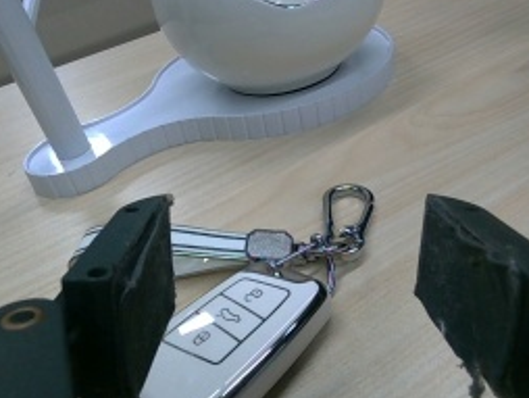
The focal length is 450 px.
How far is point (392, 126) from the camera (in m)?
0.25
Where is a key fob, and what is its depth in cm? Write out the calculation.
Position in the image: (240, 334)
Opposite edges: (183, 310), (267, 388)
Apparent size = sqrt((267 - 183)^2 + (388 - 310)^2) = 115 px
True size: about 3.7 cm
Distance = focal length * true size / apparent size = 450 * 3.7 / 115 = 14.5 cm
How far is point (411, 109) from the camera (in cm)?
25.8
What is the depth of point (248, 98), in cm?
26.4
